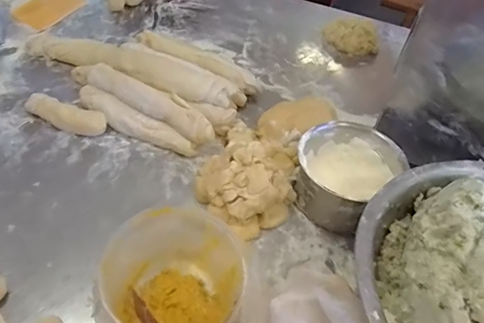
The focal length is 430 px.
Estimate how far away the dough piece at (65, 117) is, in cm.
75.8
